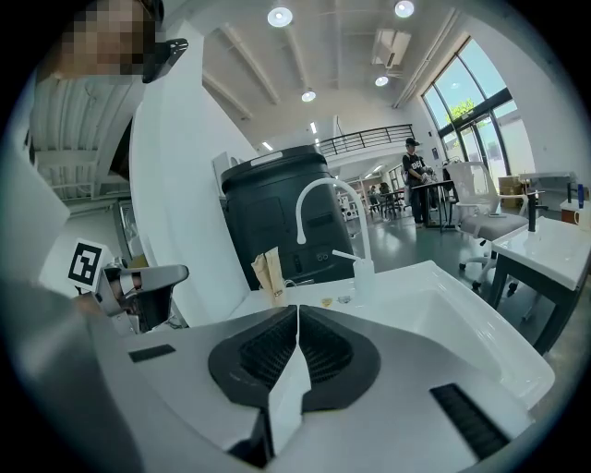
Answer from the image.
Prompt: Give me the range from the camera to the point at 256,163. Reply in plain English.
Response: 493 millimetres from the camera.

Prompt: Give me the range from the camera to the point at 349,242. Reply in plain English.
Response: 676 millimetres from the camera.

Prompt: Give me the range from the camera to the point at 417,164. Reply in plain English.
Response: 1832 millimetres from the camera.

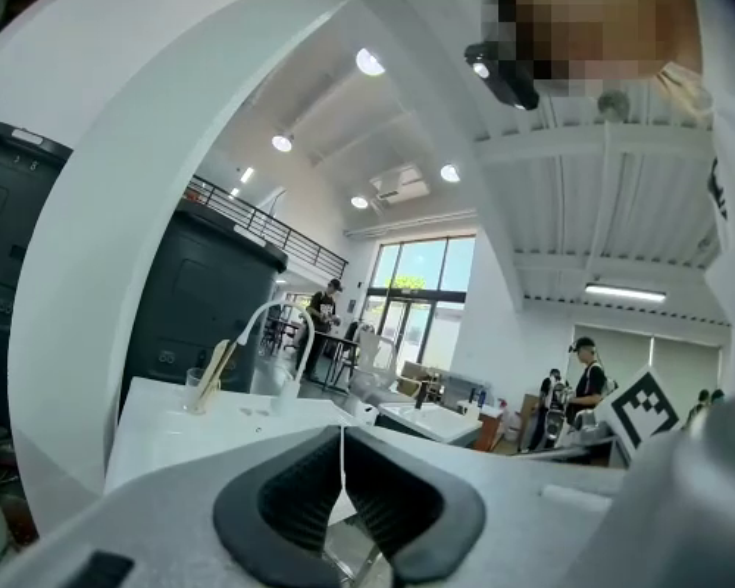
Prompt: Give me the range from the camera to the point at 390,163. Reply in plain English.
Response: 5485 millimetres from the camera.

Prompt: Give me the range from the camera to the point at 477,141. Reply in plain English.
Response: 1632 millimetres from the camera.

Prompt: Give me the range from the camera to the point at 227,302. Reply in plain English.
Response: 674 millimetres from the camera.

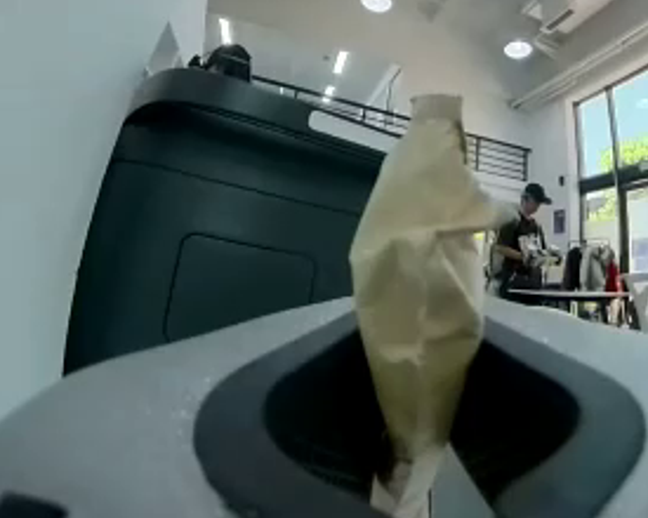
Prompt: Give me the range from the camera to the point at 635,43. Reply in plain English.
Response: 3308 millimetres from the camera.

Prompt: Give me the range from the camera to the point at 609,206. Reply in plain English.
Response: 4521 millimetres from the camera.

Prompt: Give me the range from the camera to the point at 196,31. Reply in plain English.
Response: 2411 millimetres from the camera.

